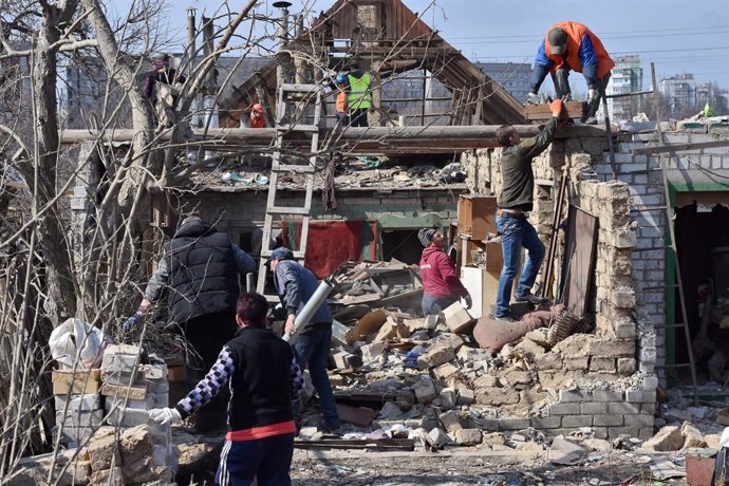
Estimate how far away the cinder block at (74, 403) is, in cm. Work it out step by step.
Endpoints: (55, 404), (99, 401)
Physical size: about 29.2 cm
Apparent size = sqrt((99 - 55)^2 + (404 - 401)^2) = 44 px
Focal length: about 1010 px
Depth = focal length * physical size / apparent size = 1010 * 29.2 / 44 = 670.3 cm
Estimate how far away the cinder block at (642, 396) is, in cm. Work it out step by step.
Endpoints: (625, 396), (656, 396)
Physical size: about 29.8 cm
Apparent size = 656 - 625 = 31 px
Depth = focal length * physical size / apparent size = 1010 * 29.8 / 31 = 970.9 cm
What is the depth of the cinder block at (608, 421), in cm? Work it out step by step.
Endpoints: (593, 420), (623, 420)
Physical size: about 29.4 cm
Apparent size = 623 - 593 = 30 px
Depth = focal length * physical size / apparent size = 1010 * 29.4 / 30 = 989.8 cm
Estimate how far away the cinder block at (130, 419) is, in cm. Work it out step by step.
Endpoints: (106, 418), (148, 418)
Physical size: about 28.4 cm
Apparent size = 148 - 106 = 42 px
Depth = focal length * physical size / apparent size = 1010 * 28.4 / 42 = 683.0 cm
